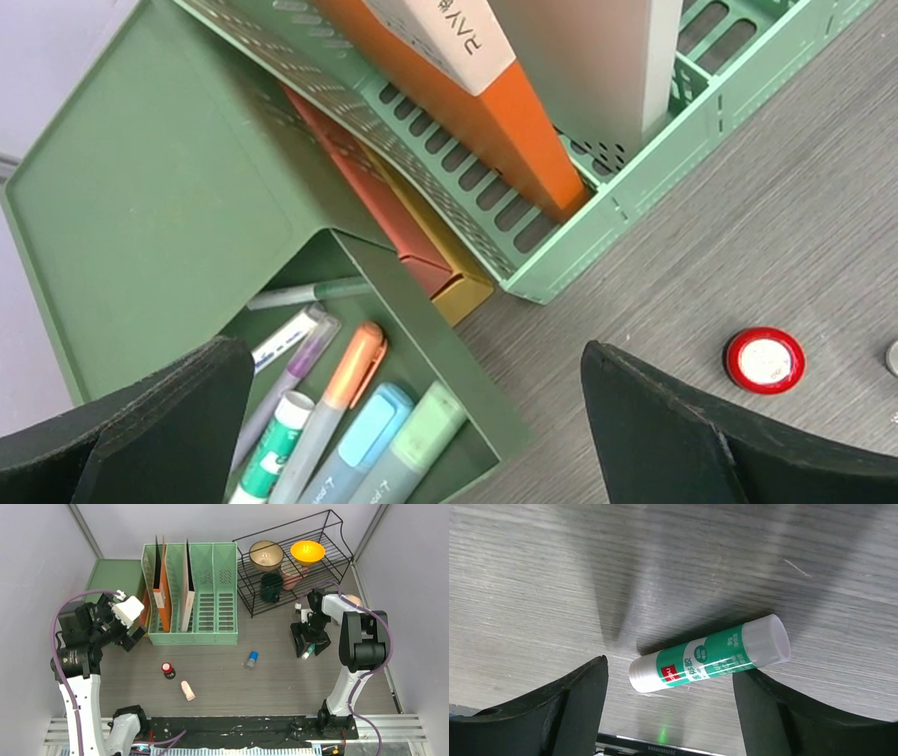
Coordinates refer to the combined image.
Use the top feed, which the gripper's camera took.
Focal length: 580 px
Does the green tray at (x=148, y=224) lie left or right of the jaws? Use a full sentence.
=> Measured against the claw, the green tray at (x=148, y=224) lies left.
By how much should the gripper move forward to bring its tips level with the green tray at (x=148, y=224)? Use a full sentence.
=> Projected onto the approach axis, the distance from the fingertips to the green tray at (x=148, y=224) comes to 14.1 centimetres.
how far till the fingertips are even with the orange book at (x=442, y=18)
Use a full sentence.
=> The approach depth from the fingertips to the orange book at (x=442, y=18) is about 9.5 centimetres.
